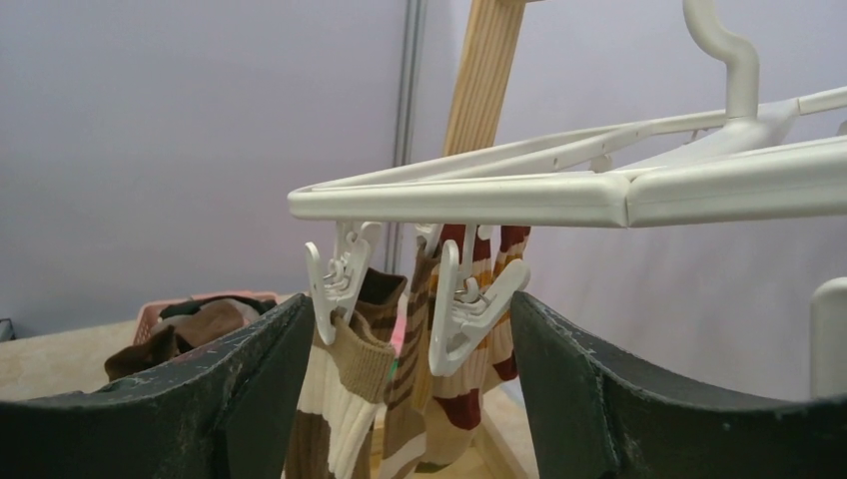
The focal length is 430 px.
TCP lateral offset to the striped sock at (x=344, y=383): left by 0.03 metres
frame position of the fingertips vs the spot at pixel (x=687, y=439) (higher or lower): higher
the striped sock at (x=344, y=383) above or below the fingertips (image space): below
